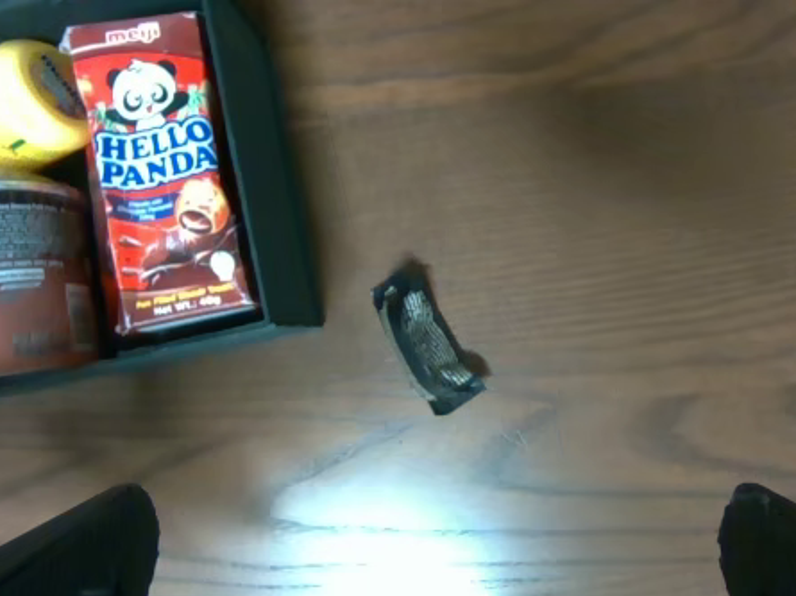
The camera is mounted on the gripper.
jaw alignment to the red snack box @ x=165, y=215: Left 12.2 centimetres, then up 0.6 centimetres.
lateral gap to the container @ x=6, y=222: Left 22.0 centimetres.
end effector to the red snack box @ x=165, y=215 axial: 18.2 centimetres.
